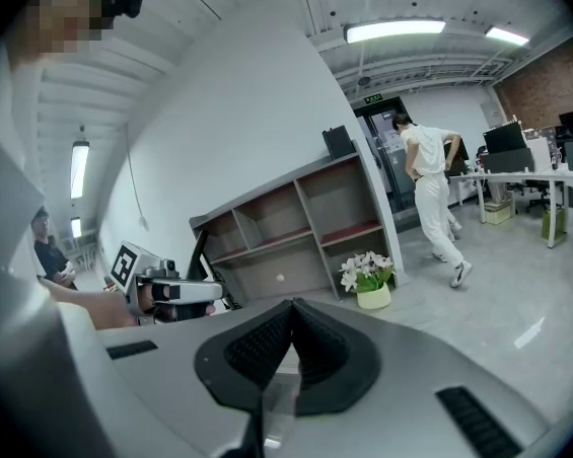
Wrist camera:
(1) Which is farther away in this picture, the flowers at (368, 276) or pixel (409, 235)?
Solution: The more distant is pixel (409, 235).
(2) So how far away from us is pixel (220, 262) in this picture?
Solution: Depth: 0.882 metres.
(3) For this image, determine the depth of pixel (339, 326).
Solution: 0.064 metres.
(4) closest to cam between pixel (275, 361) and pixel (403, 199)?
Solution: The nearer one is pixel (275, 361).
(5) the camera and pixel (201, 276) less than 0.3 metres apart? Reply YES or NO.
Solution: NO
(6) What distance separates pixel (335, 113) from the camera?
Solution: I'd estimate 0.579 metres.
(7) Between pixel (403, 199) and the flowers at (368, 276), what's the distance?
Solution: They're about 3.316 metres apart.
